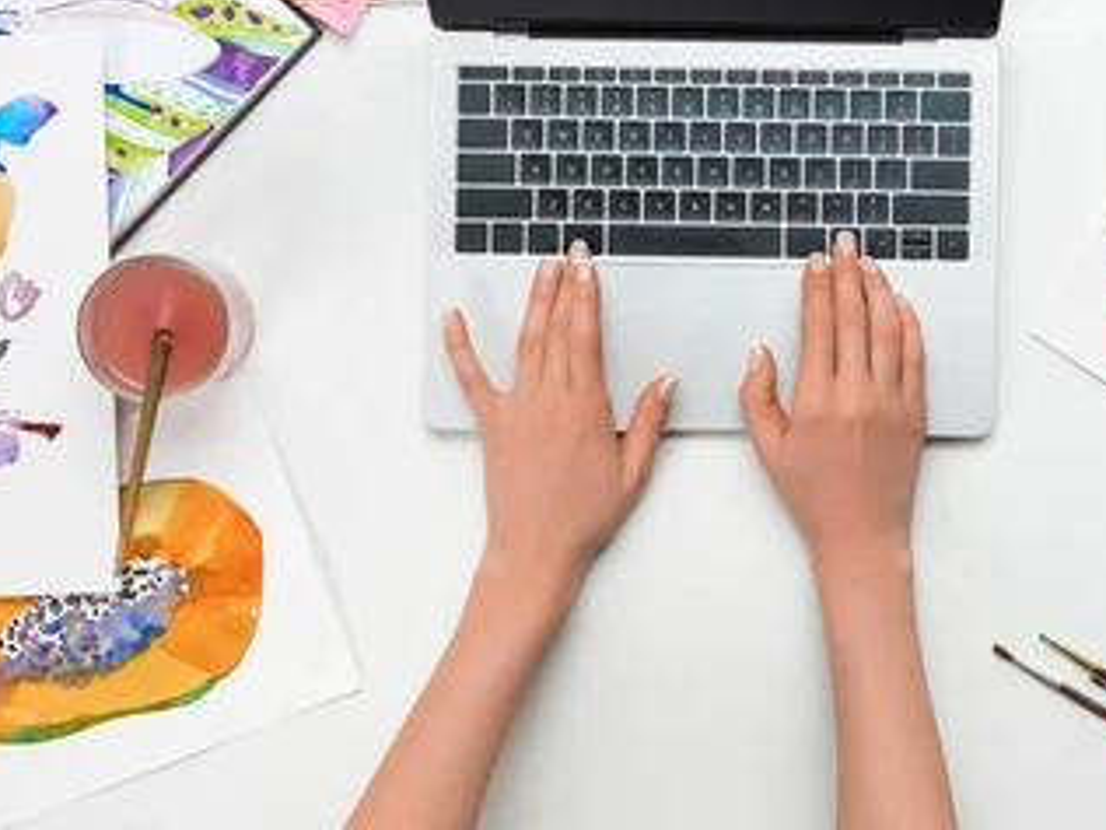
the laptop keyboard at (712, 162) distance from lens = 1.6 metres
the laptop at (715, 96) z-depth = 1.6 metres
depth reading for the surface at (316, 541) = 1.6 metres
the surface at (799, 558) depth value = 1.6 metres
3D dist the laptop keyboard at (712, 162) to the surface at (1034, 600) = 0.3 metres
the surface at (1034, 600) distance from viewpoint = 1.6 metres
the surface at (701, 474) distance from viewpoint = 1.6 metres
